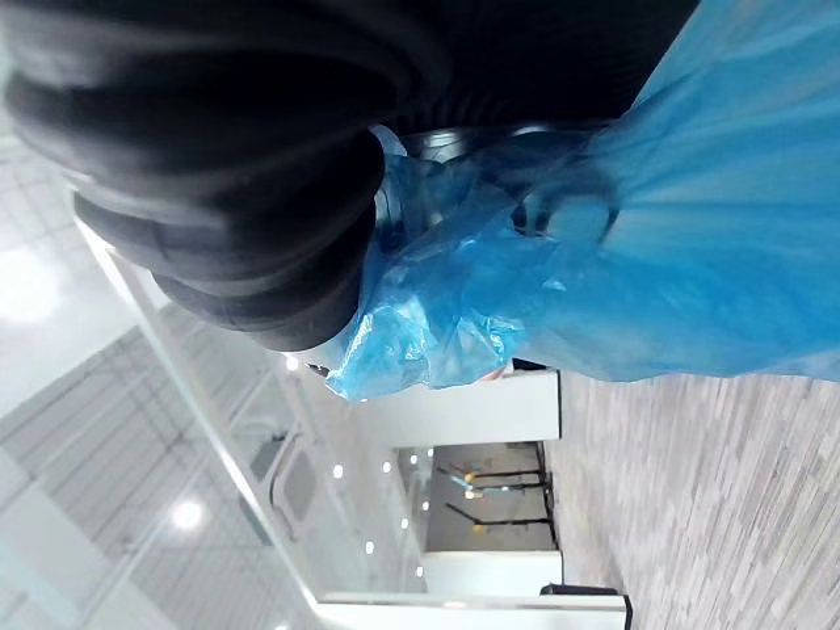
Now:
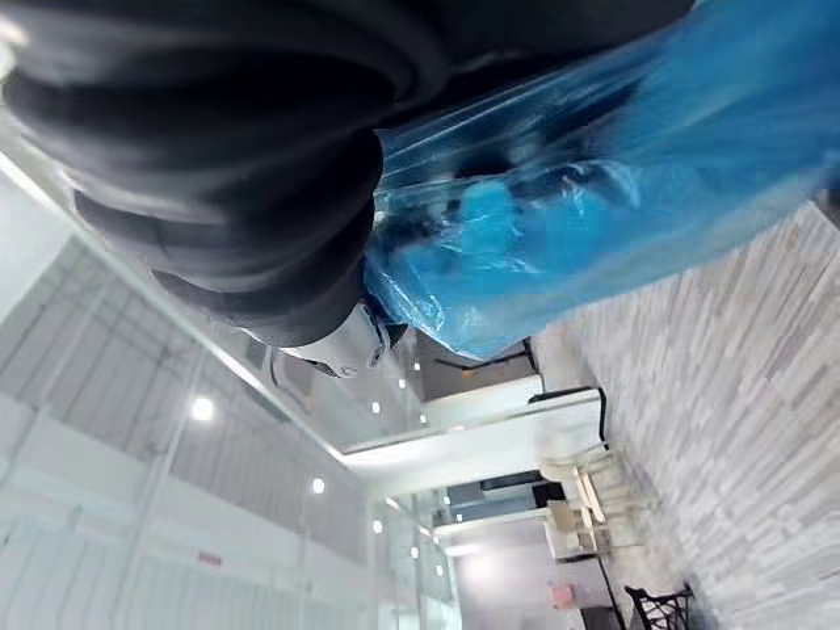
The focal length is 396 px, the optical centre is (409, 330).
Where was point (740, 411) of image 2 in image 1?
out of view
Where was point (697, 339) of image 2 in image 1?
[740, 580]
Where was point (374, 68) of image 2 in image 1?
on the gripper
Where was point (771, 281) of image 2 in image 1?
[822, 541]
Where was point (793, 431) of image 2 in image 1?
out of view
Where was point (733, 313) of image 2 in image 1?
[780, 563]
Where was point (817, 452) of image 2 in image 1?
out of view
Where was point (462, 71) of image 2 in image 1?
moved
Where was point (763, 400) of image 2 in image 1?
out of view
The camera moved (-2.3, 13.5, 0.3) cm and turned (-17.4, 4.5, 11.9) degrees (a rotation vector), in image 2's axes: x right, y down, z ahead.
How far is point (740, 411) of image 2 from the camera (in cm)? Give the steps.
In image 1: out of view, so can't triangulate
Depth by eye ≈ 147.4 cm
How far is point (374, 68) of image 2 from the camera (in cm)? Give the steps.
In image 1: it moves with the camera, so can't triangulate
Depth by eye ≈ 12.3 cm
